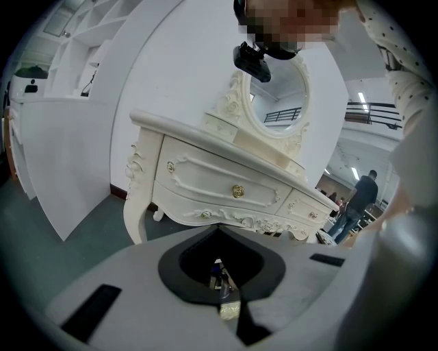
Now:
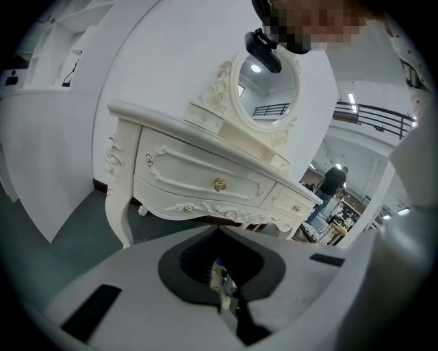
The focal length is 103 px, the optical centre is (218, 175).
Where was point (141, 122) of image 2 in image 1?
[162, 131]
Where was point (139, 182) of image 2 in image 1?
[160, 188]
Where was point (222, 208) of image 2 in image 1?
[238, 215]
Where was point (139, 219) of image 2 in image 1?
[155, 224]
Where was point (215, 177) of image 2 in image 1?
[233, 184]
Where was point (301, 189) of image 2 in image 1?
[317, 195]
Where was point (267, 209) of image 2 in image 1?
[284, 216]
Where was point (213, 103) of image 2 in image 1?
[226, 112]
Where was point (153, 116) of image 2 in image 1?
[175, 126]
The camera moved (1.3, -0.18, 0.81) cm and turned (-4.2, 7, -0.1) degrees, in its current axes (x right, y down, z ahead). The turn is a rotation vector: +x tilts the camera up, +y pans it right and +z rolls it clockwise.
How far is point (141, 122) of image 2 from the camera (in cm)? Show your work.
In image 1: (162, 131)
Lens distortion: too large to triangulate
Estimated depth ~ 15.4 cm
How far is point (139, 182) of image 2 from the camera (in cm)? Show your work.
In image 1: (160, 188)
Lens distortion: too large to triangulate
Estimated depth ~ 21.6 cm
